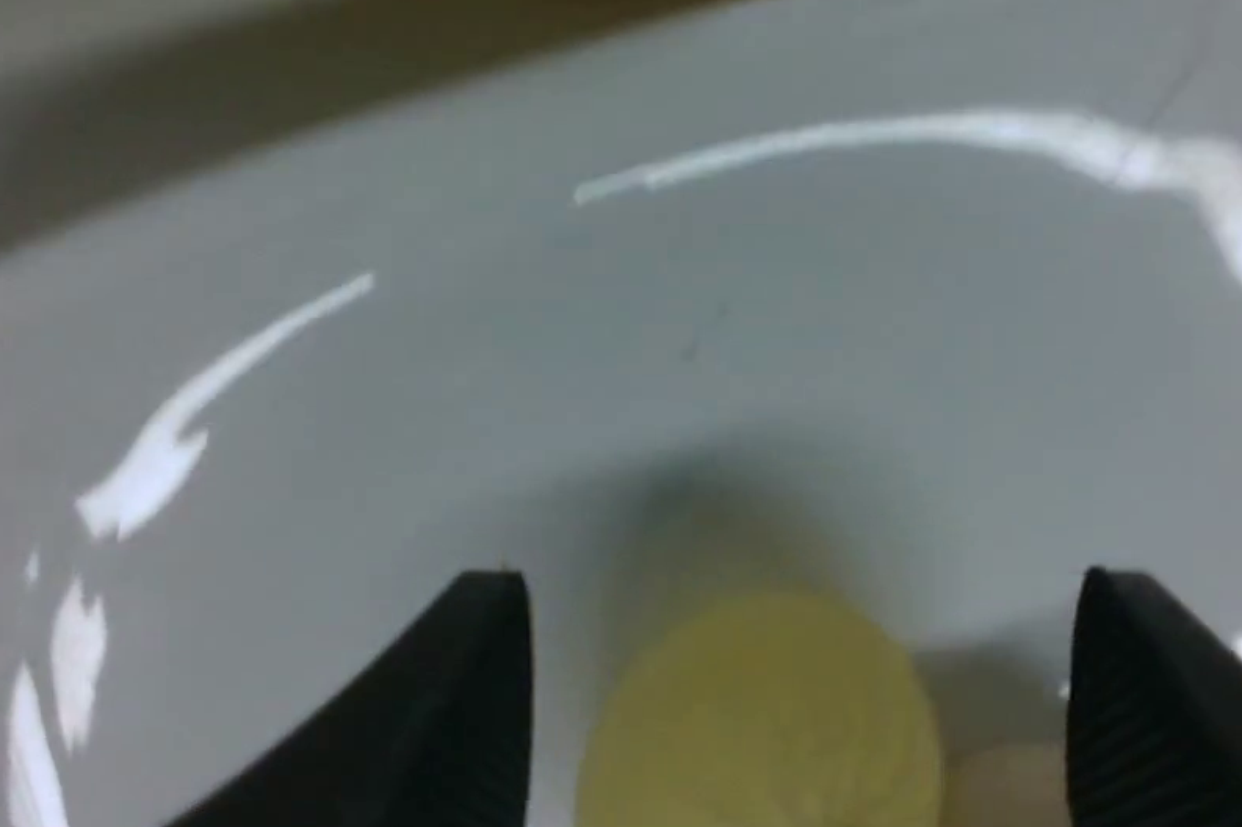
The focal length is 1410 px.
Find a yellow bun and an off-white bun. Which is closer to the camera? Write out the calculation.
Yellow bun: pixel (760, 743), depth ≈ 18.7 cm
Off-white bun: pixel (1003, 796), depth ≈ 21.4 cm
Compare the depths: 18.7 < 21.4
Closer to the camera: yellow bun
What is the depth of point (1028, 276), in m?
0.214
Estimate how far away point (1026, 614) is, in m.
0.227
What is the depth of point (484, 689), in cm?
9.9
